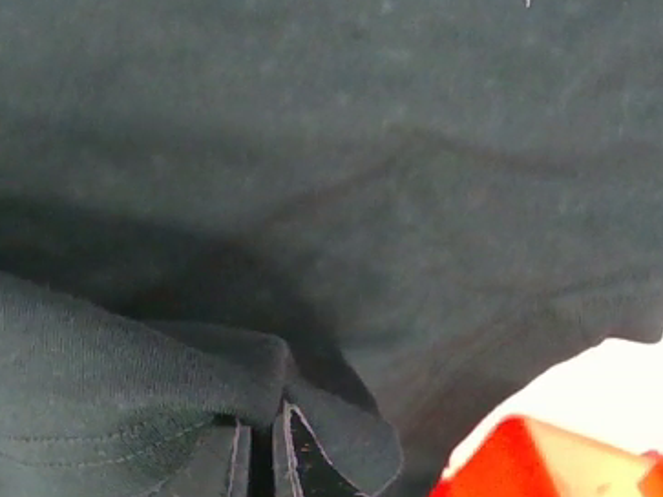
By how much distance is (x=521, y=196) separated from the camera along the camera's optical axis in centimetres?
21.2

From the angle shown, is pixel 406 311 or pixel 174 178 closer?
pixel 174 178

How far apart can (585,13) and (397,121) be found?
0.169 feet

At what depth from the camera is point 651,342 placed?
0.794 feet

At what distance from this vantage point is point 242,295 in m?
0.220

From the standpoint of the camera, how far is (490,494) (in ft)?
0.765

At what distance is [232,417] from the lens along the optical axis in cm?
12.5

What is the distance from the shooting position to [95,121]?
19.1cm

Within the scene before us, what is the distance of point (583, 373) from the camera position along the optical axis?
24.7cm

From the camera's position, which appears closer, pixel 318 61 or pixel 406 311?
pixel 318 61

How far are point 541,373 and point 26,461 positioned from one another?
0.167 m

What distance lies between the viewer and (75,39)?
0.181 metres

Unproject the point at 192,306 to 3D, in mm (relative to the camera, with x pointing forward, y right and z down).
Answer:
(219, -43, 18)

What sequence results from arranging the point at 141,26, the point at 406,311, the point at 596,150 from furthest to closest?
the point at 406,311, the point at 596,150, the point at 141,26

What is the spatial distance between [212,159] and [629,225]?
0.402ft

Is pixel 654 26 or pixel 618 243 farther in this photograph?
pixel 618 243

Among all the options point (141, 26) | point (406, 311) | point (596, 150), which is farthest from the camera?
point (406, 311)

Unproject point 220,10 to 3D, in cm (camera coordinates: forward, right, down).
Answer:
(18.1, -2.8, -5.8)

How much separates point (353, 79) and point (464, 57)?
0.028 metres

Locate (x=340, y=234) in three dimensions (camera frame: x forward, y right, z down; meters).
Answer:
(0.214, 0.002, -0.004)

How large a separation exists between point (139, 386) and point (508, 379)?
13.8cm

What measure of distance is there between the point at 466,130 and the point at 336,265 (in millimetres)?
54

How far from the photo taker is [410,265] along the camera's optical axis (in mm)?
220
